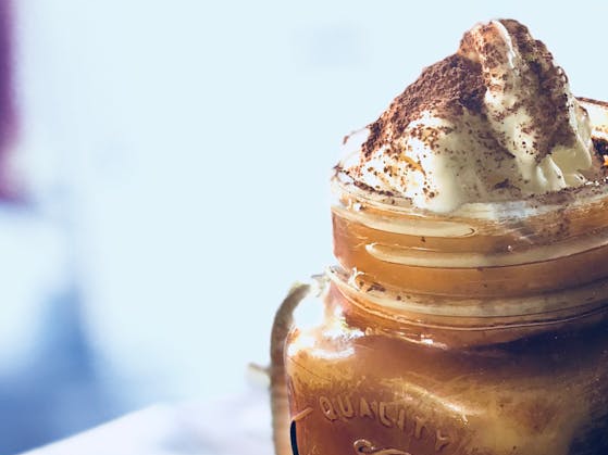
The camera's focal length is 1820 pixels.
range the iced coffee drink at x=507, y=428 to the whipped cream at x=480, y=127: 5.6 cm.
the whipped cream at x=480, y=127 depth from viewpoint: 33.1 cm.
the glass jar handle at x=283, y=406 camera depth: 39.4 cm.
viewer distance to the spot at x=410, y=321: 32.9 cm.
